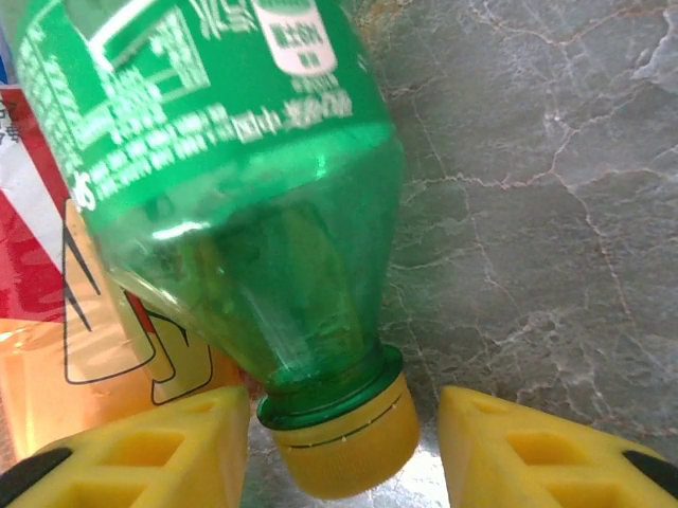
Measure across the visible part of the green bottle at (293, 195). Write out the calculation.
Real span ≈ 5.4 cm
Opposite edges: (112, 277), (401, 147)
Span in pixels = sqrt((401 - 112)^2 + (277 - 147)^2) = 317 px
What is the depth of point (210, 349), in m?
0.098
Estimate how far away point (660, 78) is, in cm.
7.8
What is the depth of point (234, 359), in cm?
8.0
